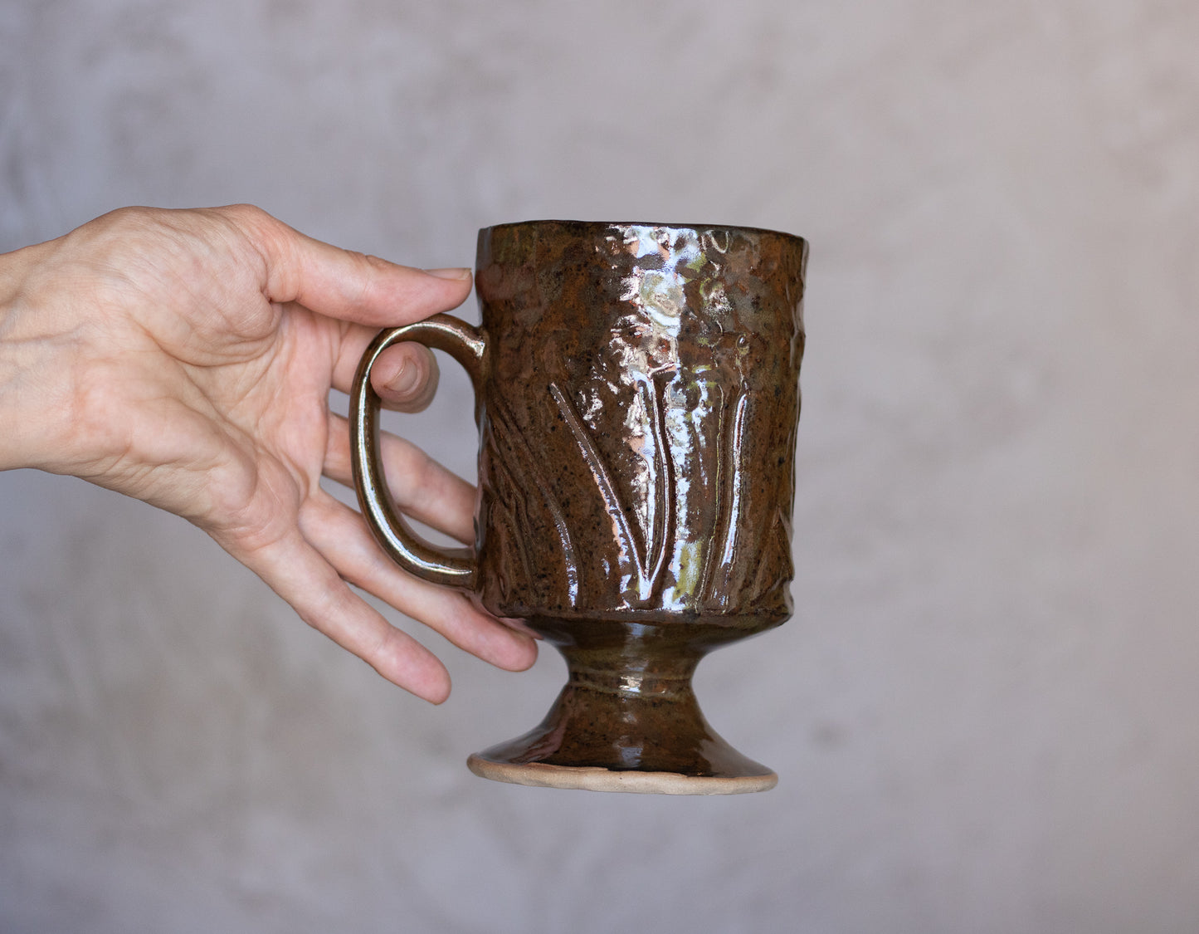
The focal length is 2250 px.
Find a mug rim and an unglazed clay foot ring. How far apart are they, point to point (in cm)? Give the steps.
Mug rim: at (644, 224), depth ≈ 56.1 cm
Unglazed clay foot ring: at (617, 778), depth ≈ 56.0 cm
Gap in the image plane ≈ 13.8 cm
Depth gap = 56.1 - 56.0 = 0.1 cm
Straight-line distance = √(gap in the image plane² + depth gap²) = √(13.8² + 0.1²) = 13.8 cm
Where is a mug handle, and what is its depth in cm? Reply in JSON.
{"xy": [372, 456], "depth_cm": 61.3}
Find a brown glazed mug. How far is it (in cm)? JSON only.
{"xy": [620, 480], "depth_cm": 56.2}
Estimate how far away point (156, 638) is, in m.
0.858
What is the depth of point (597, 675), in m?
0.592
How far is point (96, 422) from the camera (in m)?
0.603
